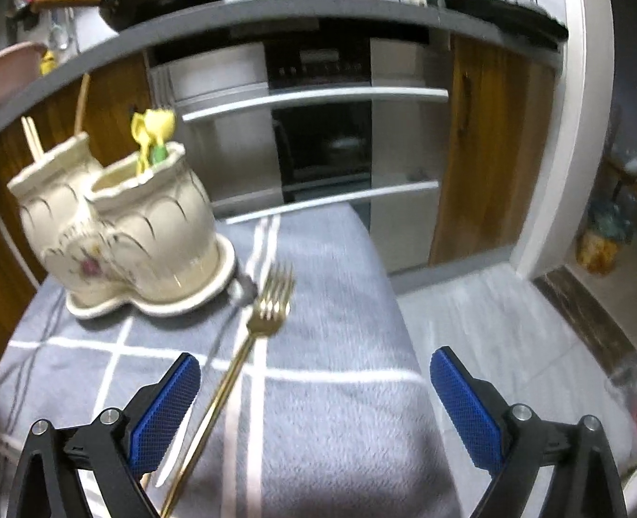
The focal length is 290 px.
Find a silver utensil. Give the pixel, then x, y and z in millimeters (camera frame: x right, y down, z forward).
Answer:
[240, 291], at (-61, 25, 223)

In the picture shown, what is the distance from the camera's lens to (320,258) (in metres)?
0.257

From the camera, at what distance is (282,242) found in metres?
0.279

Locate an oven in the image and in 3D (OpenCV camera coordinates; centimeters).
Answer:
(320, 131), at (0.5, -23.9, 51.1)

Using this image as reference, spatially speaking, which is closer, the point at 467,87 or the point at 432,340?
the point at 467,87

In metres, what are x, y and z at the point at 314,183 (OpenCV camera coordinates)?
(-0.007, -0.153, 0.577)

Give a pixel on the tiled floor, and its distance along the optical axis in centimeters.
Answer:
[480, 319], 78.5 centimeters

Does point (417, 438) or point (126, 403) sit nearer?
point (417, 438)

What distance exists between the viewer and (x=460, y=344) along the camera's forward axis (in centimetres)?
73.0

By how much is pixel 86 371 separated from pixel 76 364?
19 mm

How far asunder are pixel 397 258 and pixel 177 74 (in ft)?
2.239

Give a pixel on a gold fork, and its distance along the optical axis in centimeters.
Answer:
(232, 369), 17.2 centimeters

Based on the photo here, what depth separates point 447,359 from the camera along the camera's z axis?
0.314 ft

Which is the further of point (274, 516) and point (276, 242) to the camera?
point (276, 242)

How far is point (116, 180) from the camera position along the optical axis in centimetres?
18.2

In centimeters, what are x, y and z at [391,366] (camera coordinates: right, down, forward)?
(4.6, 6.7, 17.0)

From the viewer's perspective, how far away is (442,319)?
0.805m

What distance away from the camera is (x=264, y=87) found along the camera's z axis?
1.422 feet

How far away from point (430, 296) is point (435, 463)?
816 mm

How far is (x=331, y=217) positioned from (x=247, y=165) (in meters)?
0.282

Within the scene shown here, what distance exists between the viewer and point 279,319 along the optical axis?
20.7 centimetres
